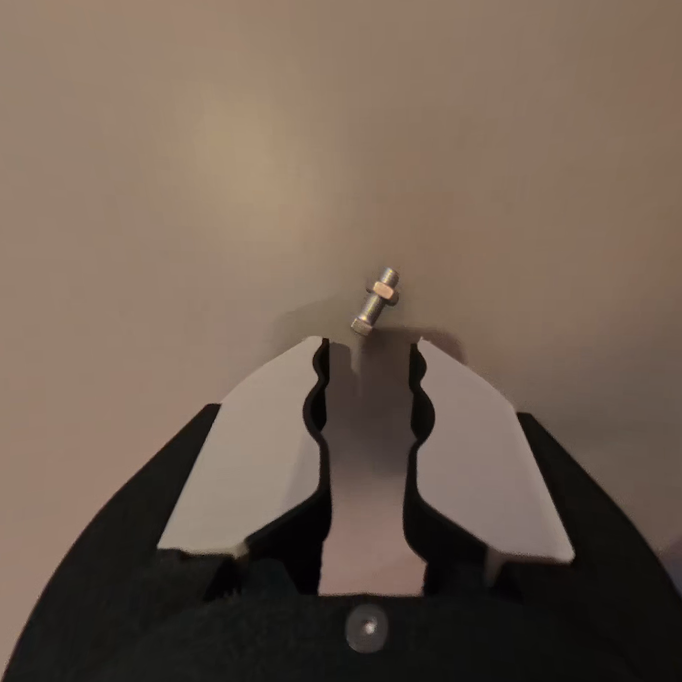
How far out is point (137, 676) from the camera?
0.04 metres

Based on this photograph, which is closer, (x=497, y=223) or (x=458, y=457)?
(x=458, y=457)

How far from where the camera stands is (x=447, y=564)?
0.07 metres

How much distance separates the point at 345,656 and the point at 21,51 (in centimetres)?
21.5

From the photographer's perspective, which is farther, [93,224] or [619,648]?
[93,224]

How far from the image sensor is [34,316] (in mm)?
171

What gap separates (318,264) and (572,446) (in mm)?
160

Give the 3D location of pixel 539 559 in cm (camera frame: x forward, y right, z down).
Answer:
(5.6, 3.3, 3.7)

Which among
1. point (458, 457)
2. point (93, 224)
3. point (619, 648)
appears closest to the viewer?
point (619, 648)

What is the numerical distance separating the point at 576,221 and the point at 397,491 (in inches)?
6.11

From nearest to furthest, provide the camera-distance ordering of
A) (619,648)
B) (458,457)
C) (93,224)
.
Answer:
(619,648), (458,457), (93,224)

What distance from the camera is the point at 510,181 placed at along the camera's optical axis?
0.16m

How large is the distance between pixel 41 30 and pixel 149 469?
6.75 inches

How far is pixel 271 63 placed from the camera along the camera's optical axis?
15.6 cm

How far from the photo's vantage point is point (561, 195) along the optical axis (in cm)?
16.4

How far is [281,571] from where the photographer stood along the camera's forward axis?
56 millimetres

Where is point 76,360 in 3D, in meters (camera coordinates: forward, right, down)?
(0.174, -0.115, 0.010)

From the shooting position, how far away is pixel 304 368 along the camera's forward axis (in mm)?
109

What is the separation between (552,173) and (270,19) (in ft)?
0.42

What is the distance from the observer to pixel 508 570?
0.06m

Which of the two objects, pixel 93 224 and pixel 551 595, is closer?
pixel 551 595

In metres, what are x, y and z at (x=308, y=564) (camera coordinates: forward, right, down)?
(0.189, -0.016, 0.119)

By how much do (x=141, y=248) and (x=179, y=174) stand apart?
3.4cm
